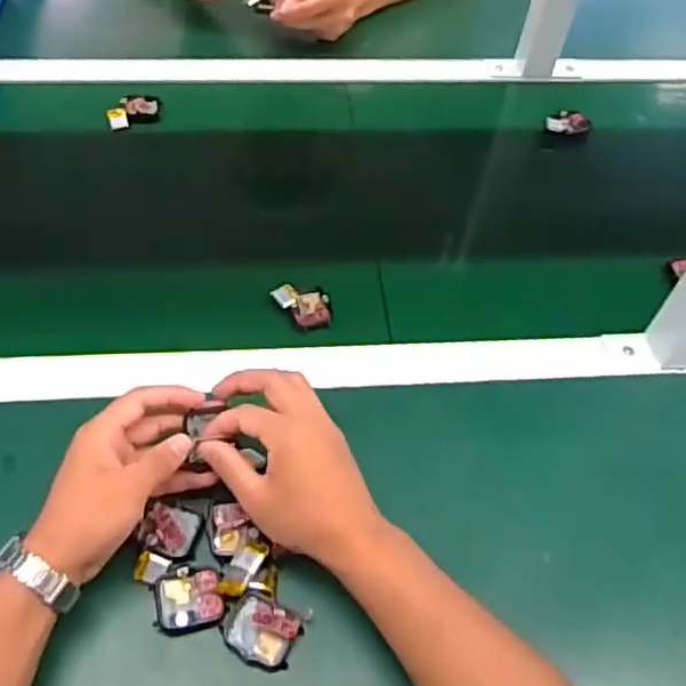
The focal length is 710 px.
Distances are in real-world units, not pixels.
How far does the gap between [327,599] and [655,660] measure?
21.6cm

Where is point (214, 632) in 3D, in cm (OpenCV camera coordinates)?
(-8.3, 18.5, 47.1)

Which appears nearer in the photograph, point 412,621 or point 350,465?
point 412,621

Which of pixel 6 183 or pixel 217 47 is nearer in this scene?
pixel 217 47

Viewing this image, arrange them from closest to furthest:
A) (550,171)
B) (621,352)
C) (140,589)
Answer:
1. (140,589)
2. (621,352)
3. (550,171)

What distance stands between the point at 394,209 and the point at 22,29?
0.669m

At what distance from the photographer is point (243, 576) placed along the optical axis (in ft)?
1.586

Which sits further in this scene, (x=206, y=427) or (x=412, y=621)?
(x=206, y=427)

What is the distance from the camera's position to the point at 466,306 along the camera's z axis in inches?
50.64

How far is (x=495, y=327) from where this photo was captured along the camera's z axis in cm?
127.0

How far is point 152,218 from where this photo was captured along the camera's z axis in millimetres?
1331

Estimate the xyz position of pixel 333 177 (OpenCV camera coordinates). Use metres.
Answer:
(-0.017, -0.310, 1.312)

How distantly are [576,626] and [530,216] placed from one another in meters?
0.785

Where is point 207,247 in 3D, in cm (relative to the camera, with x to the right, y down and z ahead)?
(-26.7, -19.0, 138.5)

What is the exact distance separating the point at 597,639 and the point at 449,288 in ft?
2.776

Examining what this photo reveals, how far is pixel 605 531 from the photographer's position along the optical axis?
538mm

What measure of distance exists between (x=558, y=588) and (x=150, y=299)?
1.309 ft

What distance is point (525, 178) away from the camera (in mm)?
1138

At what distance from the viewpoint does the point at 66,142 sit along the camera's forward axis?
119.5 cm

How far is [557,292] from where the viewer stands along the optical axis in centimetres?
119.4

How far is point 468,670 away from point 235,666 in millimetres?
149

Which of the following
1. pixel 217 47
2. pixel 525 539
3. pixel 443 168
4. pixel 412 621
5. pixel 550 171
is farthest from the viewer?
pixel 443 168

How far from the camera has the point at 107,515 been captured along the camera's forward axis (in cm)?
45.0
